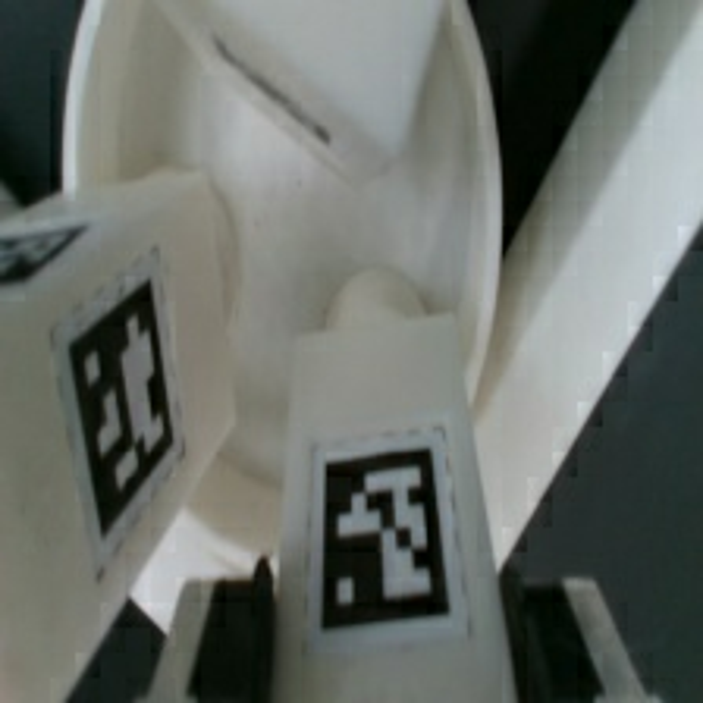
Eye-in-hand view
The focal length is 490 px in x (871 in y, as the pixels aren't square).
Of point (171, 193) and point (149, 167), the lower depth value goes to point (171, 193).
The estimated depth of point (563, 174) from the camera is 13.0 centimeters.
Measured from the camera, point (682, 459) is 15.5 centimeters away.
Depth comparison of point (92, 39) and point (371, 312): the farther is point (371, 312).
